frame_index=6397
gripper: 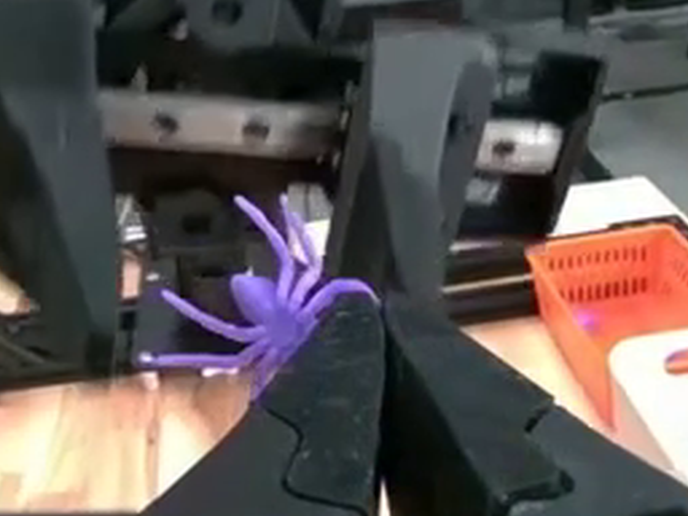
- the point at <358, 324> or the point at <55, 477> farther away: point at <55, 477>
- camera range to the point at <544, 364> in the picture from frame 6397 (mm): 617
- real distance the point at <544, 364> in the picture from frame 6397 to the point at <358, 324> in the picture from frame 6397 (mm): 544
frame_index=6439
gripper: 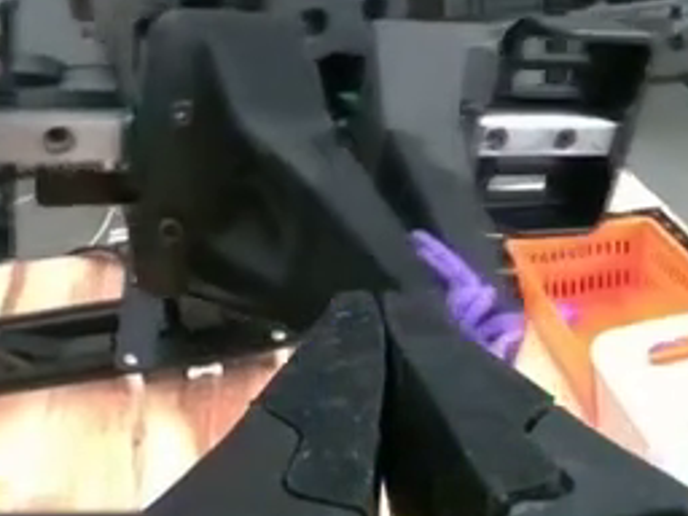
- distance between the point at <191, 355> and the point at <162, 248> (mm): 471
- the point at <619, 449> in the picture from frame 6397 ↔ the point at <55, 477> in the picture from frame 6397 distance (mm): 544
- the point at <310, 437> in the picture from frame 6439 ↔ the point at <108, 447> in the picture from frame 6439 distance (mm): 539
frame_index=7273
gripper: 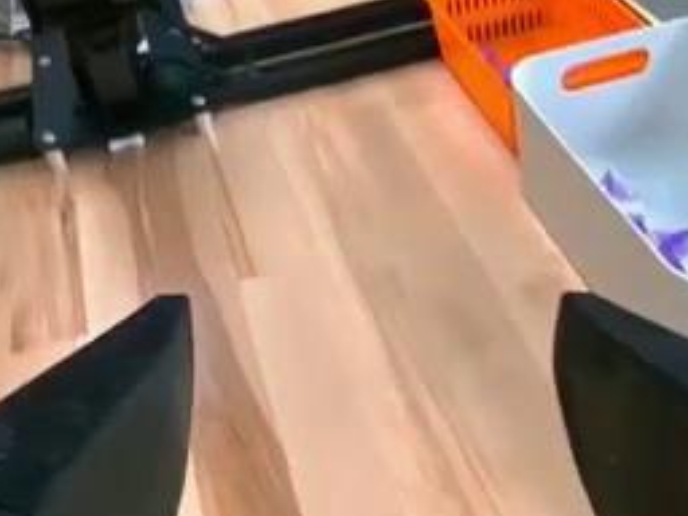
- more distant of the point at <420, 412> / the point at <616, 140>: point at <616, 140>
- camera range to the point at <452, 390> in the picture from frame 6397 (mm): 78
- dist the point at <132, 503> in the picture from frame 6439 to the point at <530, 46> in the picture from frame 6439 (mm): 418
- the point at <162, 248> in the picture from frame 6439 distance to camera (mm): 172
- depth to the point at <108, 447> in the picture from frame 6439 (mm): 574
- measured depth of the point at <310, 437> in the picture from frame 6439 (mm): 69
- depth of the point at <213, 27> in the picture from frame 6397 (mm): 186
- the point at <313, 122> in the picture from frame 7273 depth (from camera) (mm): 610
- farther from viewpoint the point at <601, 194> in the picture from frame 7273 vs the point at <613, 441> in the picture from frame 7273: point at <601, 194> in the picture from frame 7273
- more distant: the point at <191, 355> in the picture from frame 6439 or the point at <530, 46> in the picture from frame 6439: point at <191, 355> in the picture from frame 6439
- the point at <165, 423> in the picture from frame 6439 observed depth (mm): 590
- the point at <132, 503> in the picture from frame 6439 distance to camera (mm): 533
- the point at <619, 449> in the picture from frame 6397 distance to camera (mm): 69
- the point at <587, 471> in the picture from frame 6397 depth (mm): 65
